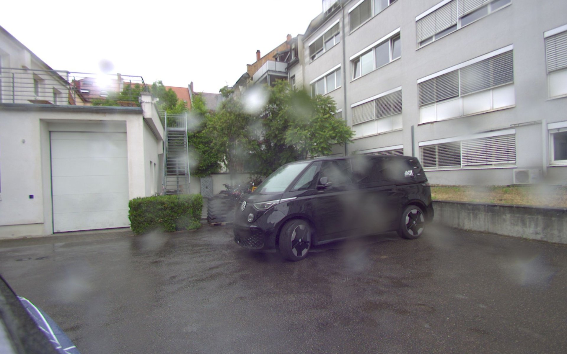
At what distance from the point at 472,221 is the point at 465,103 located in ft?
25.6

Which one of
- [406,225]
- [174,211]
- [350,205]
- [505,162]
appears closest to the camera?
[350,205]

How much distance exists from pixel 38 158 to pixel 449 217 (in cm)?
1207

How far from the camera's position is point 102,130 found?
1025cm

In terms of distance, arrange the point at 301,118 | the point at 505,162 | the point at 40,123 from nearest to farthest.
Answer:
the point at 40,123 → the point at 505,162 → the point at 301,118

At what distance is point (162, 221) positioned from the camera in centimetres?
831

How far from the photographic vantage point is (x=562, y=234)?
5531 millimetres

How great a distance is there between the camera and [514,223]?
621 cm

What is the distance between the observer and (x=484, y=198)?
24.6ft

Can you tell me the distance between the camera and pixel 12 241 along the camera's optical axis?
8.67 metres

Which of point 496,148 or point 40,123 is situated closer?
point 40,123

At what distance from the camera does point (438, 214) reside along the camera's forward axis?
7.70m

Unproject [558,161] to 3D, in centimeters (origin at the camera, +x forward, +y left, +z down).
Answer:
(993, -942, -47)

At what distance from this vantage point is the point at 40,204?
916 centimetres

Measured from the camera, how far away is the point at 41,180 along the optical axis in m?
9.18

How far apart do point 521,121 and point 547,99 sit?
0.96 m

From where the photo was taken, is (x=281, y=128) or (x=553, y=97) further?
(x=281, y=128)

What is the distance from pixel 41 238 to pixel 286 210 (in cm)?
858

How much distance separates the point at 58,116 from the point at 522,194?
13.7 meters

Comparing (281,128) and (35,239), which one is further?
(281,128)

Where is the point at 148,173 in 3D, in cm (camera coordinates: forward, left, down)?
(1124, 497, -8)

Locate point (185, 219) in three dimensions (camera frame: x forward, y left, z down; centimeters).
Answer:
(859, 272, 124)

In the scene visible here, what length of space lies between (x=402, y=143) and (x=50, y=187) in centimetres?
1549
